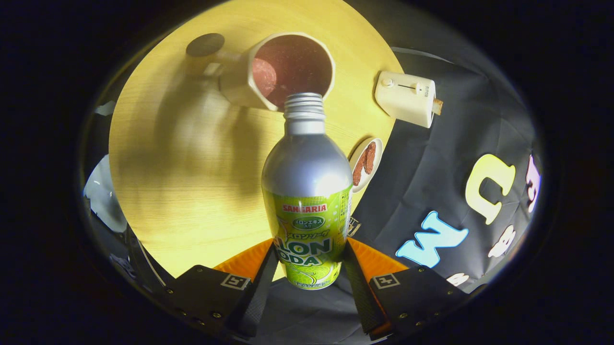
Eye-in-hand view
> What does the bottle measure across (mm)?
Roughly 57mm.
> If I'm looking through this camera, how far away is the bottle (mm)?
Roughly 86mm.
